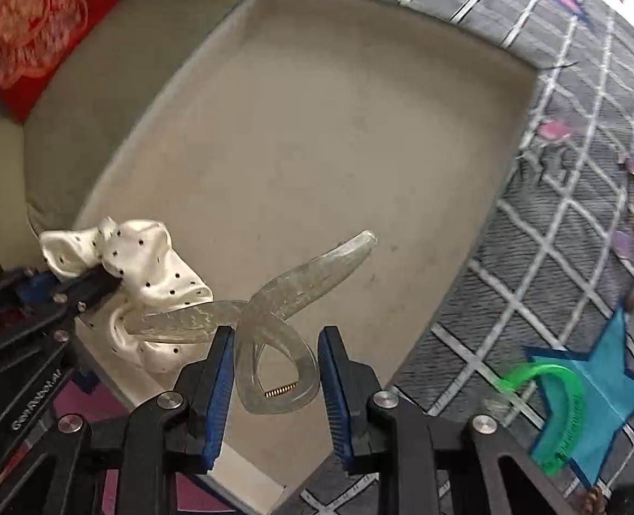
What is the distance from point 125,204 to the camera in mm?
198

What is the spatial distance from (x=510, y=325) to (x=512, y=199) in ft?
0.23

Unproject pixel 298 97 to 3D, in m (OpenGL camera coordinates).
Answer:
(-0.010, 0.098, -0.191)

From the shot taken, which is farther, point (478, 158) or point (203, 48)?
point (203, 48)

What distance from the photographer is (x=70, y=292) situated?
0.13 meters

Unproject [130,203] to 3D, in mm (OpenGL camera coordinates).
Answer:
(-123, 36, -197)

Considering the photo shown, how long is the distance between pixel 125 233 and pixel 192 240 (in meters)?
0.05

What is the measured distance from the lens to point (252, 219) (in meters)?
0.18

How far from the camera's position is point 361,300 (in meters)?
0.17

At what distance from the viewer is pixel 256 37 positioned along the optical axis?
0.671ft

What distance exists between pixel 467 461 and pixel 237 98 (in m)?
0.22

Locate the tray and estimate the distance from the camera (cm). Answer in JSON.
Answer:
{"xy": [312, 111], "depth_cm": 18.8}

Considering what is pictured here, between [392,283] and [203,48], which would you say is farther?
[203,48]

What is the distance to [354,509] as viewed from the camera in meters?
0.15

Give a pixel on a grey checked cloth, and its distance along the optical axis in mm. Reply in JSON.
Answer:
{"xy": [557, 263], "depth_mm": 158}

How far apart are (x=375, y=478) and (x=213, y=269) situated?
149mm

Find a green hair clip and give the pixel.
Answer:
(573,419)

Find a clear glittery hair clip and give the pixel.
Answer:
(278, 311)

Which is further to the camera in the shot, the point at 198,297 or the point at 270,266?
the point at 270,266

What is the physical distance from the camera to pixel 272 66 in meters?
0.20

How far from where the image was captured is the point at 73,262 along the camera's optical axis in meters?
0.14
